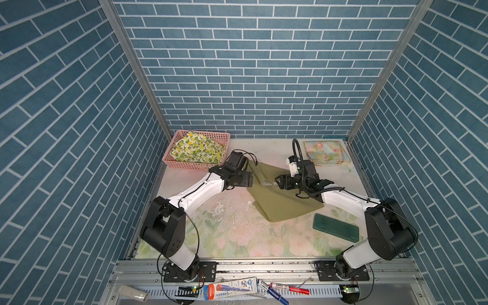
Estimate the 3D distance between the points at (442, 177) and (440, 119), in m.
0.208
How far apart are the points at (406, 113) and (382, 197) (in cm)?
42.8
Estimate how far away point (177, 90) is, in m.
1.006
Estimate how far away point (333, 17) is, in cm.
76.0
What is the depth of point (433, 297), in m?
0.702
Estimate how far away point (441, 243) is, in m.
0.668
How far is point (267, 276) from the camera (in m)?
0.745
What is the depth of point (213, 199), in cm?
96.0
